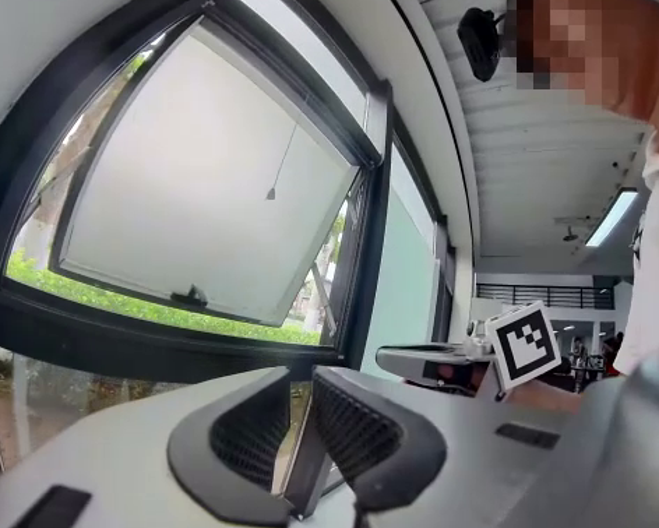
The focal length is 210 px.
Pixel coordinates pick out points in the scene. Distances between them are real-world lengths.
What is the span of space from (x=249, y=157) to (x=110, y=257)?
50.1 centimetres

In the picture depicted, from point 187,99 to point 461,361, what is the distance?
774 mm

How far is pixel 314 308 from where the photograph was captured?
82.1 cm

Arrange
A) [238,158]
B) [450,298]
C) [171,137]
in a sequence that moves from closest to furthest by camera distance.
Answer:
[171,137]
[238,158]
[450,298]

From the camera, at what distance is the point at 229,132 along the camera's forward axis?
0.516 meters

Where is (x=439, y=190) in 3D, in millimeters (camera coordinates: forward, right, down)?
(1997, 1118, -734)

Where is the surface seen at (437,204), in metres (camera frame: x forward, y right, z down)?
(2.207, 1.203, -0.649)

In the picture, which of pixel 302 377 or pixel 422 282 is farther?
pixel 422 282

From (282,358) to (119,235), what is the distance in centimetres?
53.9

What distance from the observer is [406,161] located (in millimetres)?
1571

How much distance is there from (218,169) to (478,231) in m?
3.197

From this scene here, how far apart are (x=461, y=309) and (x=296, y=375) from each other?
2.973 m

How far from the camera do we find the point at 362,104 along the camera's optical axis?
1.088m

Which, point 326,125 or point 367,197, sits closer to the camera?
point 326,125

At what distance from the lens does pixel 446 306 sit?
8.830ft

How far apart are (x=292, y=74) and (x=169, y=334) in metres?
0.727

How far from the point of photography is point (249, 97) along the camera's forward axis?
0.518m

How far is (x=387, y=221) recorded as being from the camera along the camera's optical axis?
46.20 inches

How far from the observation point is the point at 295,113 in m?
0.643

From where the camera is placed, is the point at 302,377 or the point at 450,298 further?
the point at 450,298

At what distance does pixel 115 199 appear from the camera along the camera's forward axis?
361 millimetres

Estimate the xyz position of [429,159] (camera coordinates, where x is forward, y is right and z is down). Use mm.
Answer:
(1656, 871, -883)

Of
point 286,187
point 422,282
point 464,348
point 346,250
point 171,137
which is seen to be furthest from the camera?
point 422,282
